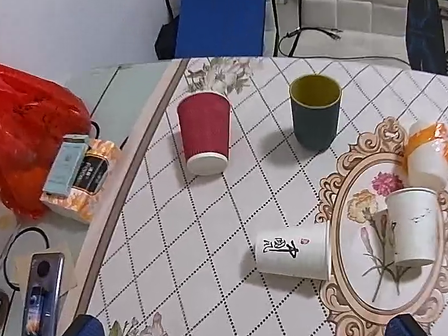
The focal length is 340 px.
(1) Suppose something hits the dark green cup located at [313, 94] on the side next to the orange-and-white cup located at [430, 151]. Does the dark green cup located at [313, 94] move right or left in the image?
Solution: left
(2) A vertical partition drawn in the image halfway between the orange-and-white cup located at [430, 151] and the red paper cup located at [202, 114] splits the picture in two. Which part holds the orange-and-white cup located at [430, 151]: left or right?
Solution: right
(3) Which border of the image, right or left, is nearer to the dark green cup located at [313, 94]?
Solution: right
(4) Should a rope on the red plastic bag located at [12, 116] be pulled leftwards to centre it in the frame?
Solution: no
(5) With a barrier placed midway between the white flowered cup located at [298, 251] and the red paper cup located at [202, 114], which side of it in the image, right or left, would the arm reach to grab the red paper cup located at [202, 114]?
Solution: left
